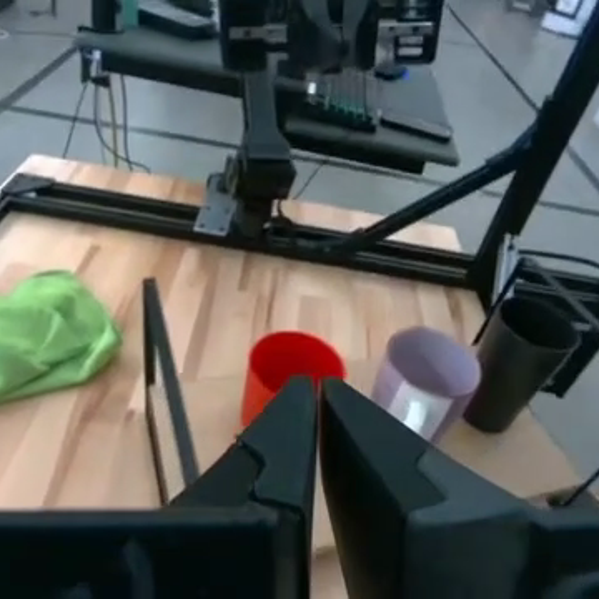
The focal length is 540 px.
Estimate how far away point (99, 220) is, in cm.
81.5
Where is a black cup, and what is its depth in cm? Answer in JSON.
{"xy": [526, 360], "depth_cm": 49.6}
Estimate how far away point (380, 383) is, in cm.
49.8
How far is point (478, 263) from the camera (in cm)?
83.6
